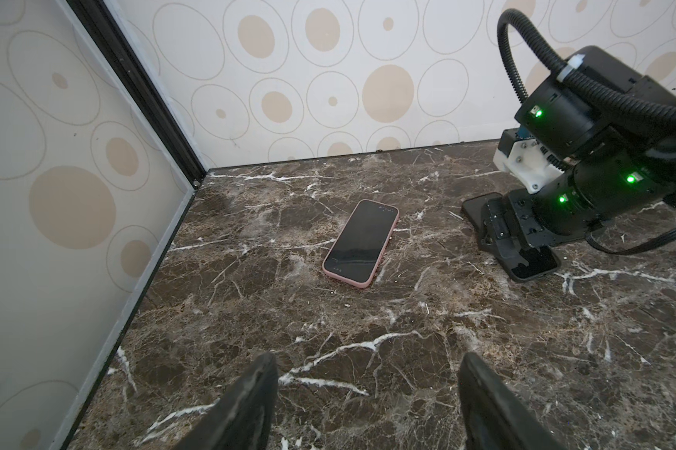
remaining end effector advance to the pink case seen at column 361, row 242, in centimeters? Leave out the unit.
27.6
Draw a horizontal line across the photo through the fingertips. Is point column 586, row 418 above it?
no
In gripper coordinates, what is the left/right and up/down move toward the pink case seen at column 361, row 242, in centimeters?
0.4 left; 11.8 down
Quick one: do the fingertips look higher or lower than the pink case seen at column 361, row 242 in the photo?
lower
